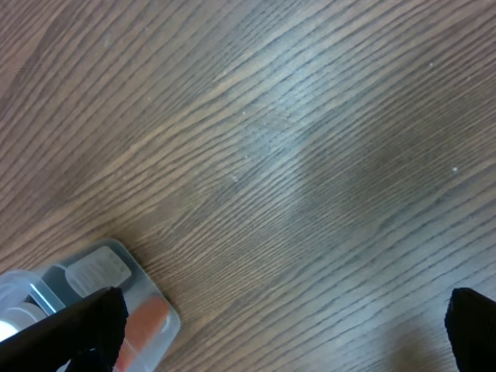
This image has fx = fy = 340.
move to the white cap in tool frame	6.5 inches left, 3.8 inches down, 3.5 inches forward.
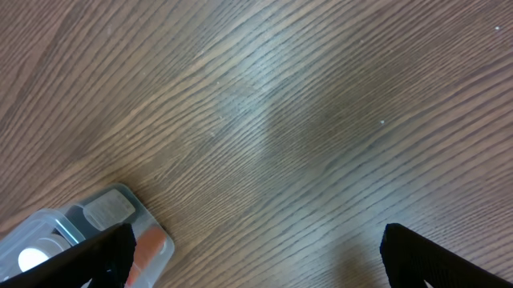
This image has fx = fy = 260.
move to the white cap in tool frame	6.6 inches left, 3.7 inches down, 3.3 inches forward.
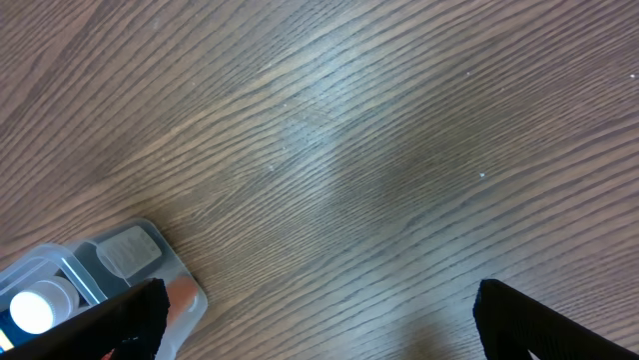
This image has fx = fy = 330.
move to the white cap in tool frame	6.8 inches left, 3.4 inches down, 3.1 inches forward.
